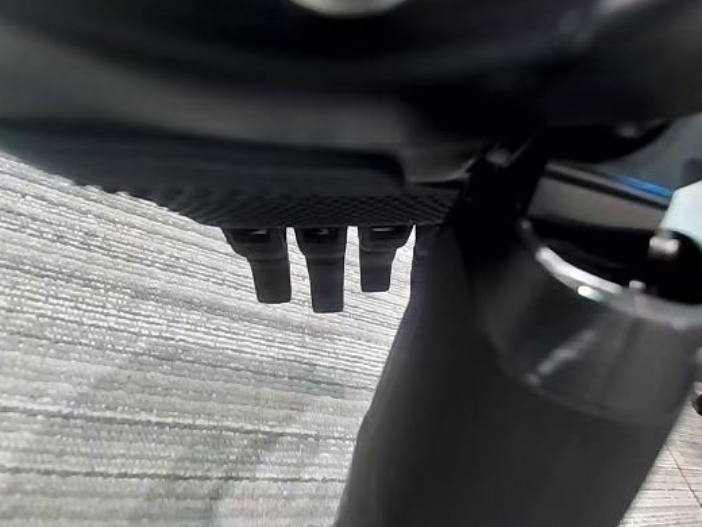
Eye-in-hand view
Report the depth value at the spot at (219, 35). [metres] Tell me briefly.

Estimated at 0.043 m.

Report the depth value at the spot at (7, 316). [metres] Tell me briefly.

Estimated at 0.178 m.

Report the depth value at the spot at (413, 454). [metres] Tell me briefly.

Estimated at 0.066 m.

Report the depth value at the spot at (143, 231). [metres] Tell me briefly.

Estimated at 0.237 m.

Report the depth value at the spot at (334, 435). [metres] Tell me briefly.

Estimated at 0.219 m.

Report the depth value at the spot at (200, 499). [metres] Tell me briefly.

Estimated at 0.171 m.

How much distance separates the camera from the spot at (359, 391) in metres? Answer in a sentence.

I'd estimate 0.244 m.

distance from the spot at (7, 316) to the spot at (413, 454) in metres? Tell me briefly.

Roughly 0.189 m in a straight line.

